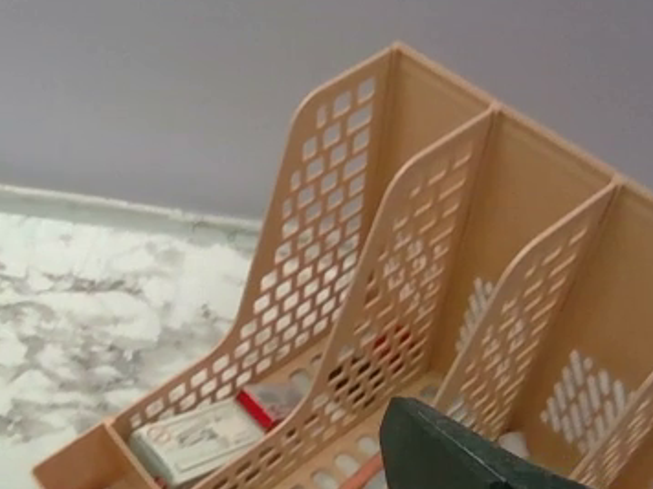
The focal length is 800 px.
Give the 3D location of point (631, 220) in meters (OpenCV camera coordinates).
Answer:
(0.154, -0.011, 0.448)

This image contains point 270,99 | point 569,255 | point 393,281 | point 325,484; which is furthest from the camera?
point 270,99

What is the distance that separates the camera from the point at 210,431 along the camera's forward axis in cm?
57.4

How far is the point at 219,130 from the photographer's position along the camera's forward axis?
0.725 m

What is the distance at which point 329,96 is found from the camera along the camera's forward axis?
481mm

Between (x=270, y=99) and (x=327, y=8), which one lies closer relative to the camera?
(x=327, y=8)

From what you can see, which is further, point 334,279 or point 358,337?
point 334,279

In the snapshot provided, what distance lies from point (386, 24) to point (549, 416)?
308mm

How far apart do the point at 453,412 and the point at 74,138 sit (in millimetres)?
462

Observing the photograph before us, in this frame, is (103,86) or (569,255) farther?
(103,86)

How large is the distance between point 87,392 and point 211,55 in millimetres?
302

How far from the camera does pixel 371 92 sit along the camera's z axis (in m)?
0.517

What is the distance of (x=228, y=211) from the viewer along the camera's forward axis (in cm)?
79.9

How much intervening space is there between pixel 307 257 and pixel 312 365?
10.2 centimetres

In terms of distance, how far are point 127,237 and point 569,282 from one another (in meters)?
0.438

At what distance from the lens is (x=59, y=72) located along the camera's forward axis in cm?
70.1

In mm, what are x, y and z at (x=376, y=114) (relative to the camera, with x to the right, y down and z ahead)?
(29, -82, 531)

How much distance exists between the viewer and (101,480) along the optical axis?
554 millimetres

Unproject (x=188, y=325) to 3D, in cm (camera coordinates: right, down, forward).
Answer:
(-12.5, 7.2, 70.6)

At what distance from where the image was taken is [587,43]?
0.614 meters

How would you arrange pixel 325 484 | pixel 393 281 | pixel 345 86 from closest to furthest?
pixel 345 86 < pixel 393 281 < pixel 325 484

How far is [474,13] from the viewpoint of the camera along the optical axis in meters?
0.606

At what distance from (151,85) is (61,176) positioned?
0.175 metres
